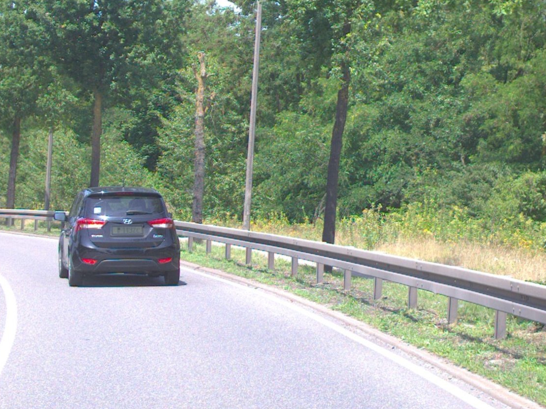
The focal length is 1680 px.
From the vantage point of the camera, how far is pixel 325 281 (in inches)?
1053

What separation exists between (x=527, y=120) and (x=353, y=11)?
81.7 feet

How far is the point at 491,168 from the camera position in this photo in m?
52.6

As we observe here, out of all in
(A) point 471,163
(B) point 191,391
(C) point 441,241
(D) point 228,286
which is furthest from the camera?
(A) point 471,163

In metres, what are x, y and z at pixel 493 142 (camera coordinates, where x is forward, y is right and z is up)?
(55.92, 7.35, 2.06)

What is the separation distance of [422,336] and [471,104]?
131 ft

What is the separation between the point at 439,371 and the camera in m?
14.7

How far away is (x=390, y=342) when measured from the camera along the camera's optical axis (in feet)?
56.1

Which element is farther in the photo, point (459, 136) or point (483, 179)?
point (459, 136)

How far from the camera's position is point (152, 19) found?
50087 mm

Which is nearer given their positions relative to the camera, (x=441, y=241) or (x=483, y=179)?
(x=441, y=241)

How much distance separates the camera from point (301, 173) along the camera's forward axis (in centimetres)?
5780

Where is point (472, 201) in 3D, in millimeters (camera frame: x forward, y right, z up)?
(52718, 6272, 99)

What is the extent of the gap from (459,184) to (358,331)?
36.4 meters

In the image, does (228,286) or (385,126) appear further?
(385,126)

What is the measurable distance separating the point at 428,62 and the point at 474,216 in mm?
13713

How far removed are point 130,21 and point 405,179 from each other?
42.1ft

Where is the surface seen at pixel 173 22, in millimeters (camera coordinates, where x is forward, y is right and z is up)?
(51394, -3052, 5545)

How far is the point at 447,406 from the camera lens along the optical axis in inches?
480

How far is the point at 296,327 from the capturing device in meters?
19.2

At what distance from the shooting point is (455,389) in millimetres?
13295

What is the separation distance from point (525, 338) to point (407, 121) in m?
42.6

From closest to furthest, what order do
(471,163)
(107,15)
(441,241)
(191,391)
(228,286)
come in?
(191,391) → (228,286) → (441,241) → (107,15) → (471,163)
